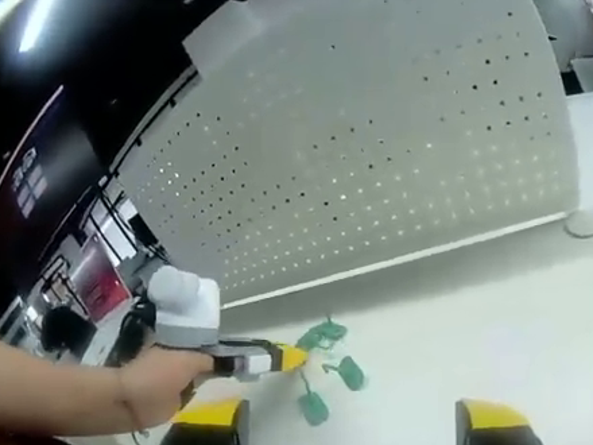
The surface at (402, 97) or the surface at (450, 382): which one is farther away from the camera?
Of the surface at (402, 97) and the surface at (450, 382), the more remote from the camera is the surface at (402, 97).
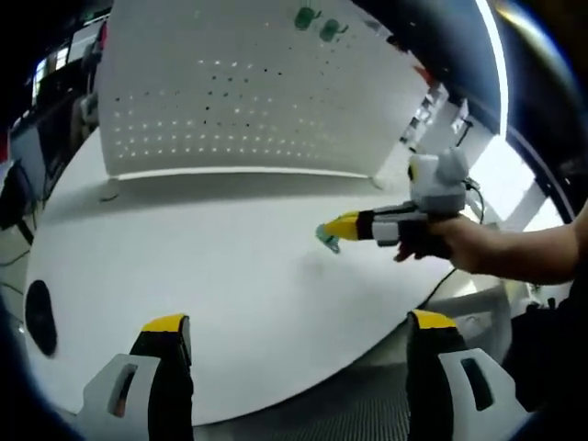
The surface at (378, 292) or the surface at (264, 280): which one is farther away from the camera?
Of the surface at (378, 292) and the surface at (264, 280), the more remote from the camera is the surface at (378, 292).
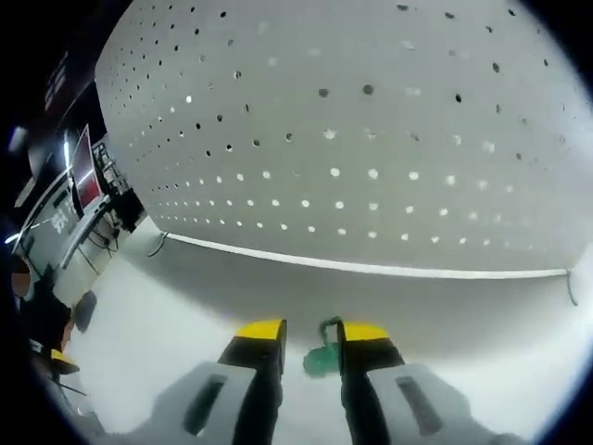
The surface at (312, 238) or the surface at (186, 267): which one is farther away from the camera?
Of the surface at (312, 238) and the surface at (186, 267), the more remote from the camera is the surface at (186, 267).
